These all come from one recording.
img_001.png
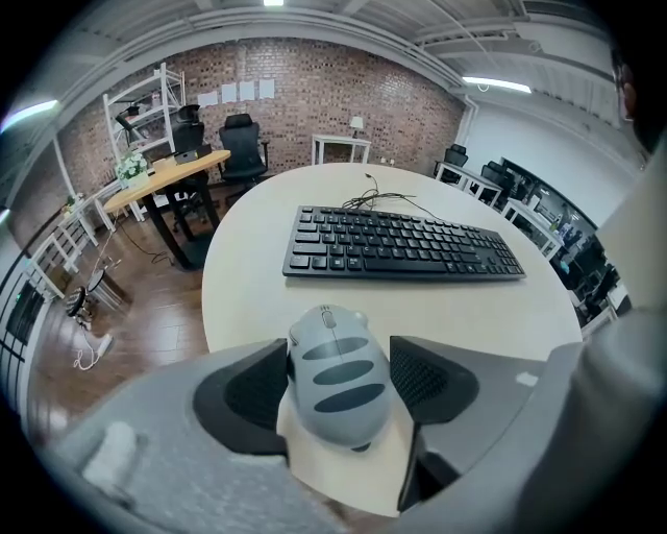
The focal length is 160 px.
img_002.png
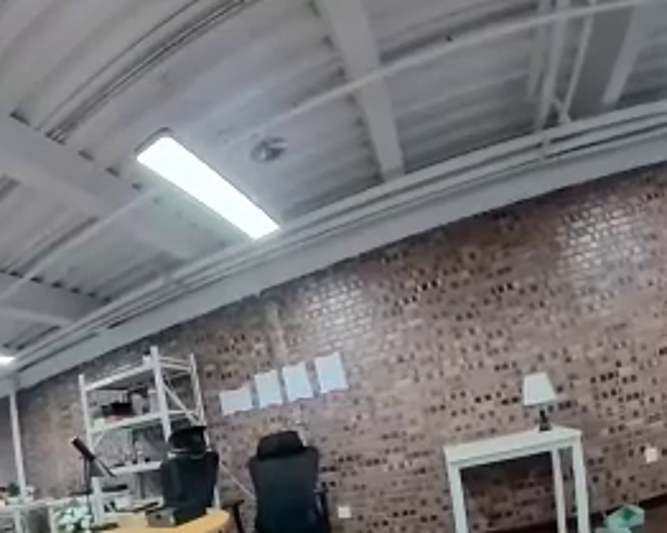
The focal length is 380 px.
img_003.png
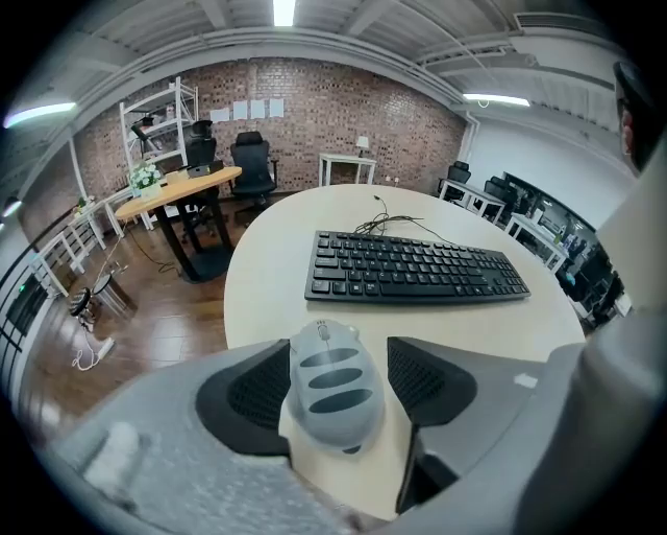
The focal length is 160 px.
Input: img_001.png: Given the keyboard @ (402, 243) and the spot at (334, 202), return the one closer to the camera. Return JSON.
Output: {"result": "keyboard @ (402, 243)"}
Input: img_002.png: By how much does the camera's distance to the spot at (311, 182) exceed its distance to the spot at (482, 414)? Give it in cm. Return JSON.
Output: {"result_cm": 51}
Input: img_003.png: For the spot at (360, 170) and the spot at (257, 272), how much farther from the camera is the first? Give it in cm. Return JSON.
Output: {"result_cm": 259}
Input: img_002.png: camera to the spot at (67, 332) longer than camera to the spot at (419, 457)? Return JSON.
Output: {"result": true}
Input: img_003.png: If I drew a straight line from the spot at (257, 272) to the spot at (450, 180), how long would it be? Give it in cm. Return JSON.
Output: {"result_cm": 304}
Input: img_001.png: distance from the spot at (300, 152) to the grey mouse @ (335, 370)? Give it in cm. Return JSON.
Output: {"result_cm": 304}
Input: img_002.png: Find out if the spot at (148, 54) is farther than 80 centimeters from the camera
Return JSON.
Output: {"result": true}
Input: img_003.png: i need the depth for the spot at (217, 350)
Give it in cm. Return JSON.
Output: {"result_cm": 74}
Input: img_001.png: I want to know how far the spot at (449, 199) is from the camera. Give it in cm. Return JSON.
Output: {"result_cm": 46}
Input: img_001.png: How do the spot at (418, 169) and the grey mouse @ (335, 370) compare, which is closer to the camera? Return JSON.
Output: {"result": "grey mouse @ (335, 370)"}
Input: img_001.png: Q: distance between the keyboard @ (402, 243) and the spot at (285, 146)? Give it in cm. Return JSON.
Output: {"result_cm": 288}
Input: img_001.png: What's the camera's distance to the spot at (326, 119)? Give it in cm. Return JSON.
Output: {"result_cm": 205}
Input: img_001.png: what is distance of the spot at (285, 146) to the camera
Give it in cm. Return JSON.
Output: {"result_cm": 217}
